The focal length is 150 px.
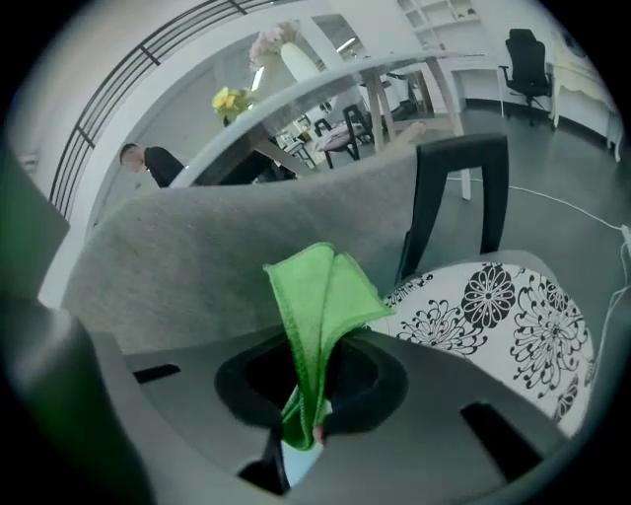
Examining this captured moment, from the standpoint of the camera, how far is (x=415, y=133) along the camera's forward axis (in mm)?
513

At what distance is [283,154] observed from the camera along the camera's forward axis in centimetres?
37.2
